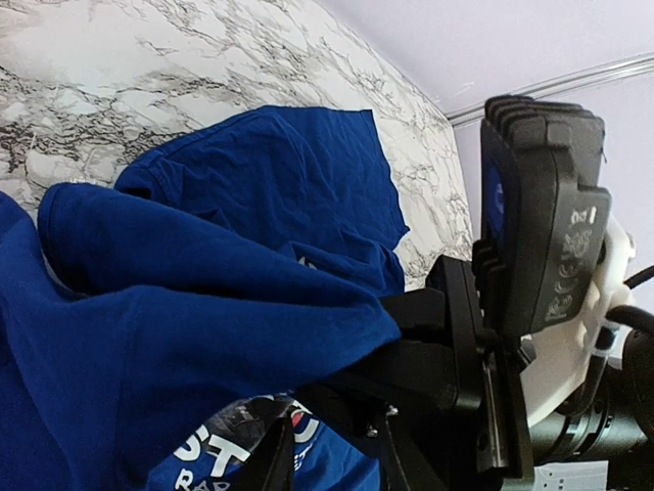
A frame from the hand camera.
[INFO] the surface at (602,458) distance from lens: 10.9 cm
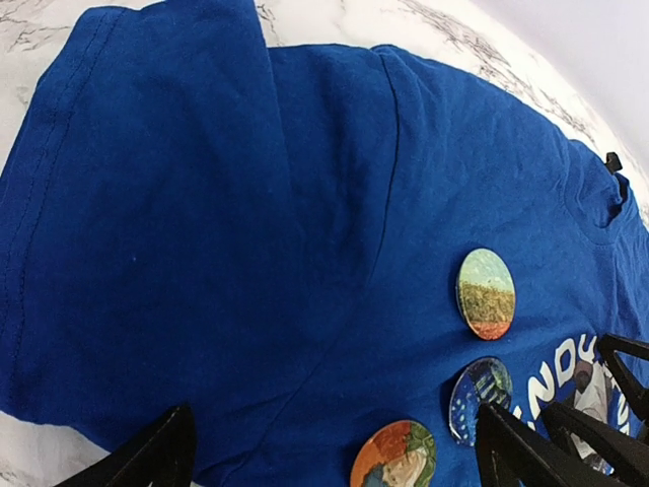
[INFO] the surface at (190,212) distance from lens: 10.8 cm
